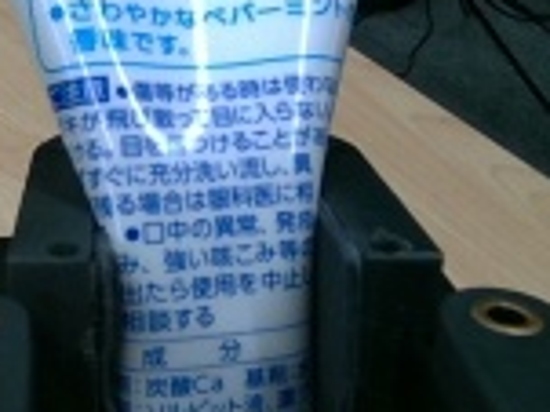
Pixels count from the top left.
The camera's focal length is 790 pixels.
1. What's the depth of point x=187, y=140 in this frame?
About 0.081 m
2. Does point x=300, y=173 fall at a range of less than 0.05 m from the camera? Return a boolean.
False
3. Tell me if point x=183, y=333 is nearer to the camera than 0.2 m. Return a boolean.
True
